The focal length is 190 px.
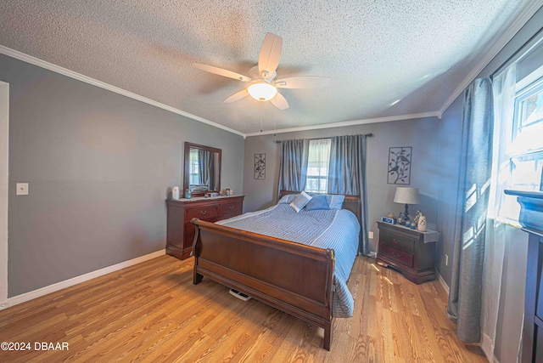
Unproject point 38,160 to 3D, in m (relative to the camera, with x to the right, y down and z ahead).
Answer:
(-2.44, -0.22, 1.98)

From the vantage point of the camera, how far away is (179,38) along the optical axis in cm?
157

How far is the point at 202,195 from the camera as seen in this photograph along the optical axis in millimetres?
3771

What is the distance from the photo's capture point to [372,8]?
124 centimetres

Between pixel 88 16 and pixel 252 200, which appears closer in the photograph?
pixel 88 16

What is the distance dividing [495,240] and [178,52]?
2.98 meters

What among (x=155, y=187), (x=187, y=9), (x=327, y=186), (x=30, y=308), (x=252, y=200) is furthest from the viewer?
(x=252, y=200)

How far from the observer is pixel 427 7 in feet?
3.97

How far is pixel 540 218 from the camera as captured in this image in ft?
2.47

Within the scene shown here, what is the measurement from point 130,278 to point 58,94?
2.27 meters

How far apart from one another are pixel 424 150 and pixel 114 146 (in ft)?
15.1

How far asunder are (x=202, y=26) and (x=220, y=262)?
2.20 meters

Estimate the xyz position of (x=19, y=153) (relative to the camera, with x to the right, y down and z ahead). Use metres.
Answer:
(-2.49, -0.28, 1.87)

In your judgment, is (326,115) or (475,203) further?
(326,115)

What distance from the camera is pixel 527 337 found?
83 centimetres

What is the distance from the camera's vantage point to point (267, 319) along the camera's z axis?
1794 mm

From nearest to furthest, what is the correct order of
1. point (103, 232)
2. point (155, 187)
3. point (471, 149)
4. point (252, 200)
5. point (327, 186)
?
point (471, 149), point (103, 232), point (155, 187), point (327, 186), point (252, 200)

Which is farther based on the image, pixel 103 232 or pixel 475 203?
pixel 103 232

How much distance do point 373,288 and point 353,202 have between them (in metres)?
1.50

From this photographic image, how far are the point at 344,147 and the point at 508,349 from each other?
2.89m

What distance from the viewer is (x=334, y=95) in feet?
8.23

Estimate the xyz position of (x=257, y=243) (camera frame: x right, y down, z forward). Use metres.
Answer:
(-0.14, 0.60, 1.84)

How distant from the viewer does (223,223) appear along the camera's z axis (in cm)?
247
